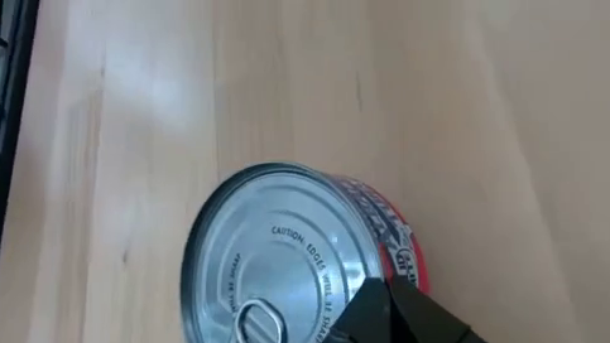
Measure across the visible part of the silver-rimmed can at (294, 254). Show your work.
Actual size ≈ 8.1 cm
Opposite edges: (183, 323), (386, 199)
Size in the image = √((386 - 183)² + (323 - 199)²) = 238 px
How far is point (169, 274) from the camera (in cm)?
20.7
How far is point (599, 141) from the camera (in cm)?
14.2
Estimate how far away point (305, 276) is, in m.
0.121
